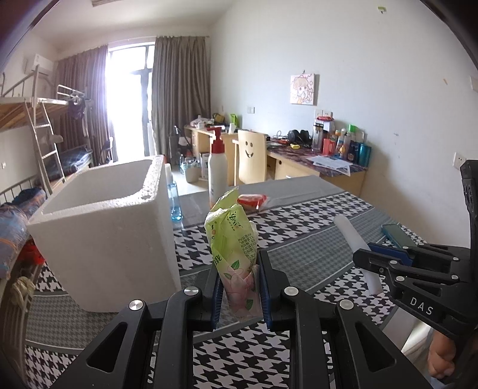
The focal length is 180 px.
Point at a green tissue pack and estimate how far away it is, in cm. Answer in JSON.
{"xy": [234, 239], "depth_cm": 10.4}
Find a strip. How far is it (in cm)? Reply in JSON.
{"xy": [355, 236], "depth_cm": 17.8}
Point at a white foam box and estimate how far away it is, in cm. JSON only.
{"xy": [105, 233], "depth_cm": 13.3}
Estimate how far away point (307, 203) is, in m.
0.50
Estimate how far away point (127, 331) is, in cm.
4.9
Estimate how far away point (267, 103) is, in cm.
182.4
